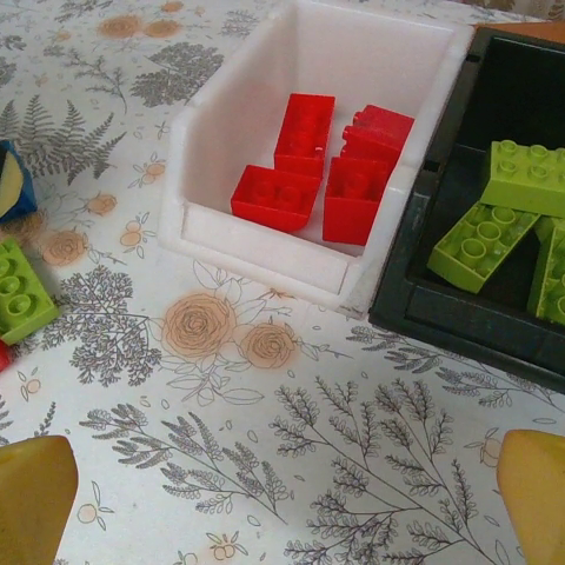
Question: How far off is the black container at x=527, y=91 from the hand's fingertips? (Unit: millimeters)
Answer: 267

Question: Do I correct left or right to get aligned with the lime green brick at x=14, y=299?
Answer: left

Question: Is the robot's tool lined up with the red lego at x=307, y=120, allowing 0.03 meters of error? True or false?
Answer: False.

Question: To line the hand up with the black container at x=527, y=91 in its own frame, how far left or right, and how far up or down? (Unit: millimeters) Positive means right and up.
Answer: (144, 60)

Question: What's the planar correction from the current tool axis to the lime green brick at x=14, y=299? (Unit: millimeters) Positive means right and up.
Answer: (-148, -45)

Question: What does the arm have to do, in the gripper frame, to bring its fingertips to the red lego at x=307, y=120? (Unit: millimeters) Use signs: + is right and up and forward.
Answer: (18, 40, 250)

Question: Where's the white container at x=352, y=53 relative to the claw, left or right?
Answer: right

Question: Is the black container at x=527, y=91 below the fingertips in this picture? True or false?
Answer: False.

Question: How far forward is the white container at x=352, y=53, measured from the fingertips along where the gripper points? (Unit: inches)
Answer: 10.3

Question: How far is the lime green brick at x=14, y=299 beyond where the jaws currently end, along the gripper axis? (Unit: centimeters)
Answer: 15.8

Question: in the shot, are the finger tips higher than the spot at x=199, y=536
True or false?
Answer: True.

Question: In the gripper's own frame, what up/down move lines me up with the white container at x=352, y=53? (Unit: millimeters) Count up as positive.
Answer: 81

